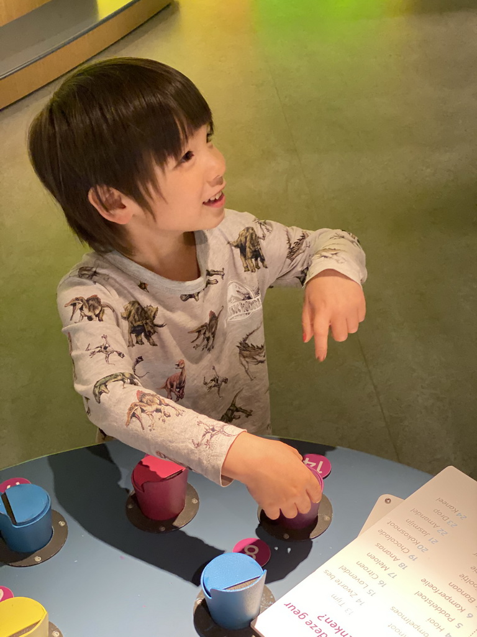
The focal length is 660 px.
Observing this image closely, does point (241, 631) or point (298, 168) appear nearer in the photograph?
point (241, 631)

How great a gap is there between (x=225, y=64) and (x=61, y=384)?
2.04 meters

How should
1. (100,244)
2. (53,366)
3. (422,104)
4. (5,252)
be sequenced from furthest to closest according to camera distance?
(422,104) → (5,252) → (53,366) → (100,244)

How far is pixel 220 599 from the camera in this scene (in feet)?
2.32

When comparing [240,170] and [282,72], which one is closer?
[240,170]

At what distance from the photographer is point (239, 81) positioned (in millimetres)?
3156

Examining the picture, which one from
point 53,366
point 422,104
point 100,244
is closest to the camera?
point 100,244

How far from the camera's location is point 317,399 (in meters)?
1.86

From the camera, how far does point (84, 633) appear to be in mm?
744

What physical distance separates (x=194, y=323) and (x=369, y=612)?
1.78 feet

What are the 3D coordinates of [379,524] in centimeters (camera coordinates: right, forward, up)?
(18, 82, -26)

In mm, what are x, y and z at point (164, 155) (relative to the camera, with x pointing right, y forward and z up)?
(-102, 906, 224)

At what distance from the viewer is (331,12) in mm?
3770

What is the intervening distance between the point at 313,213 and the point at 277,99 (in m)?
0.89

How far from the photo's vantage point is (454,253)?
2244mm

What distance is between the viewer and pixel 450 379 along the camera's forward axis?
6.12ft

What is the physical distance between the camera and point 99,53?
11.2ft

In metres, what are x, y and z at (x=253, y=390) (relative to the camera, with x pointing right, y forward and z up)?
(0.03, 1.30, -0.14)

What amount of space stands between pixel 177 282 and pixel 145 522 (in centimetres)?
39

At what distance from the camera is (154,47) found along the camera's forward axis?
3.43m

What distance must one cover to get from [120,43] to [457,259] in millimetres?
2259

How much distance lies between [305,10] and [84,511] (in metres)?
3.63

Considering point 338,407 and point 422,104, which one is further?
point 422,104
